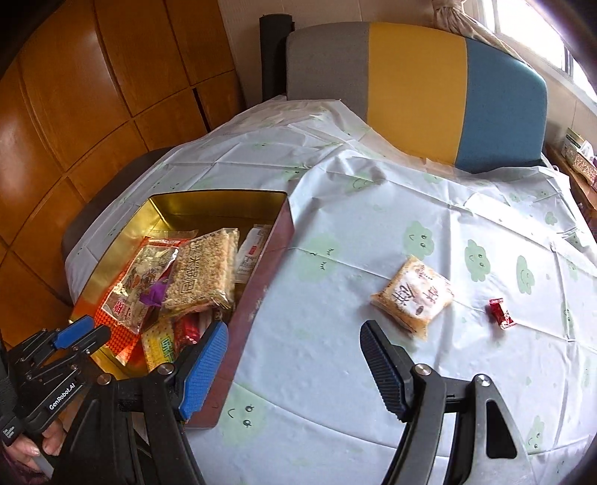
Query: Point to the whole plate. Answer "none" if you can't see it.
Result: none
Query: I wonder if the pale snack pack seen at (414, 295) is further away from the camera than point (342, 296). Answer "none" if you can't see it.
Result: no
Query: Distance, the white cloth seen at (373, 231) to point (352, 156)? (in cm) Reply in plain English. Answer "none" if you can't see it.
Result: Measured in 3D, the distance from the white cloth seen at (373, 231) to point (352, 156) is 20.5 centimetres.
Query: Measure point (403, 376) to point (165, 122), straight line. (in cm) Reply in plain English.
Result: The estimated distance from point (165, 122) to point (403, 376) is 125.0 centimetres.
